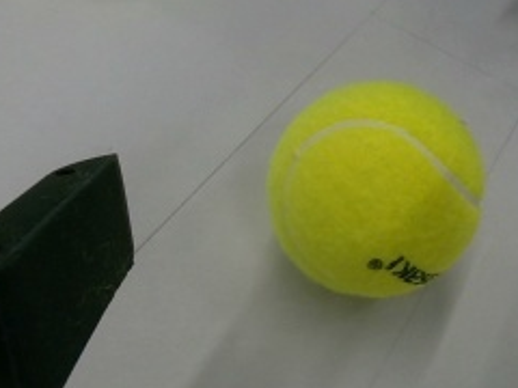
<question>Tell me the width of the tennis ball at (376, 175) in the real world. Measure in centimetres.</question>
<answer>Approximately 6.1 cm.</answer>
